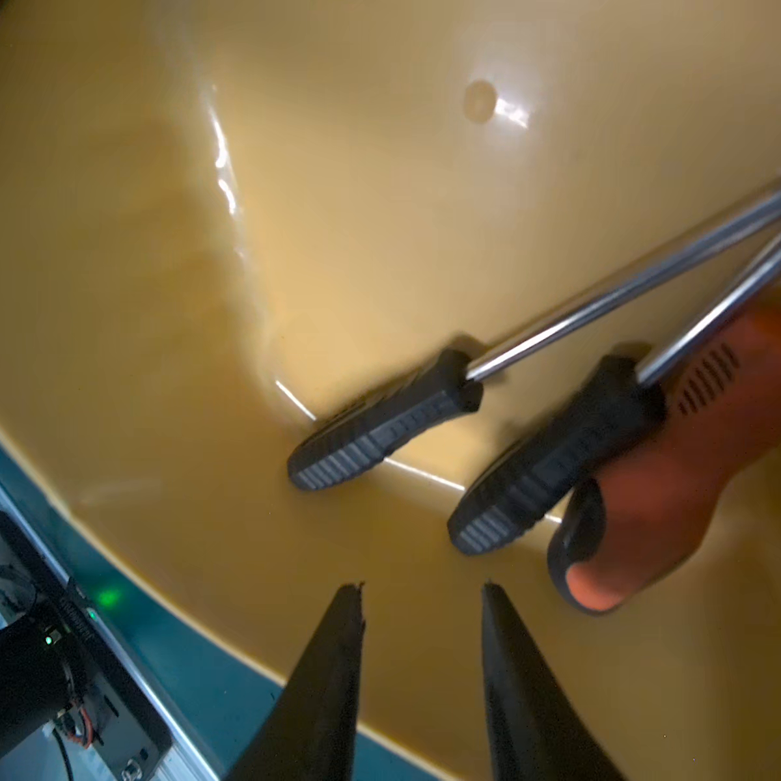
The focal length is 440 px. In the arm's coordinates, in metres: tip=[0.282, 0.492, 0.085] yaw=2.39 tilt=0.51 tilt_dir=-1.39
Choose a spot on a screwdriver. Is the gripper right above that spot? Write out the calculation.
Screwdriver: pixel (613, 413)
Where the gripper would land: (459, 551)
Offset right in the picture: about 0.037 m
Offset up in the picture: about 0.044 m
Picture right, in the arm's axes = (cos(yaw), sin(yaw)) = (cos(2.39), sin(2.39)) = (-0.731, 0.683)
Picture up, in the arm's axes = (-sin(yaw), cos(yaw)) = (-0.683, -0.731)
Move = offset right * picture right + offset up * picture up = 0.037 * (-0.731, 0.683) + 0.044 * (-0.683, -0.731) = (-0.057, -0.007) m
Target = tip + move = (0.282, 0.492) + (-0.057, -0.007) = (0.225, 0.485) m
Length of the move = sqrt((-0.057)^2 + (-0.007)^2) = 0.057 m
Lined up (within 0.02 m)? 0.057 >= 0.02, so no
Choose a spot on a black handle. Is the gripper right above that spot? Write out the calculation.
Black handle: pixel (400, 411)
Where the gripper would land: (459, 551)
Offset right in the picture: about -0.013 m
Offset up in the picture: about 0.040 m
Picture right, in the arm's axes = (cos(yaw), sin(yaw)) = (cos(2.39), sin(2.39)) = (-0.731, 0.683)
Picture up, in the arm's axes = (-sin(yaw), cos(yaw)) = (-0.683, -0.731)
Move = offset right * picture right + offset up * picture up = -0.013 * (-0.731, 0.683) + 0.040 * (-0.683, -0.731) = (-0.018, -0.038) m
Target = tip + move = (0.282, 0.492) + (-0.018, -0.038) = (0.264, 0.454) m
Length of the move = sqrt((-0.018)^2 + (-0.038)^2) = 0.042 m
Lined up (within 0.02 m)? 0.042 >= 0.02, so no
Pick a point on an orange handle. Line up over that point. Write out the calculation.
Orange handle: pixel (695, 448)
Where the gripper would land: (459, 551)
Offset right in the picture: about 0.052 m
Offset up in the picture: about 0.039 m
Picture right, in the arm's axes = (cos(yaw), sin(yaw)) = (cos(2.39), sin(2.39)) = (-0.731, 0.683)
Picture up, in the arm's axes = (-sin(yaw), cos(yaw)) = (-0.683, -0.731)
Move = offset right * picture right + offset up * picture up = 0.052 * (-0.731, 0.683) + 0.039 * (-0.683, -0.731) = (-0.065, 0.007) m
Target = tip + move = (0.282, 0.492) + (-0.065, 0.007) = (0.217, 0.499) m
Length of the move = sqrt((-0.065)^2 + 0.007^2) = 0.065 m
Lined up before moving (within 0.02 m)? 0.065 >= 0.02, so no
